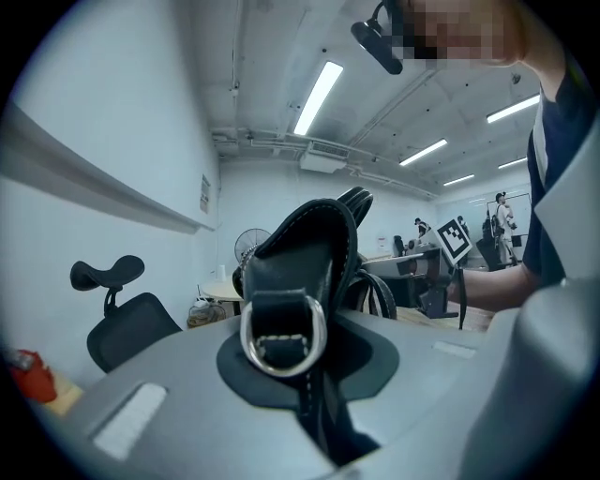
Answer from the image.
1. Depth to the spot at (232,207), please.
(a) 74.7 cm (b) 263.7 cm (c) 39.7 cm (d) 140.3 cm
(b) 263.7 cm
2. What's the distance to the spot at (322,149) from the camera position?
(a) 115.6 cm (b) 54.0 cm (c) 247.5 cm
(c) 247.5 cm
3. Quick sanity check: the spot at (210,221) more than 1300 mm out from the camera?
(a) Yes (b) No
(a) Yes
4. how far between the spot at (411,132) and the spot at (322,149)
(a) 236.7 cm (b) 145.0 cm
(a) 236.7 cm
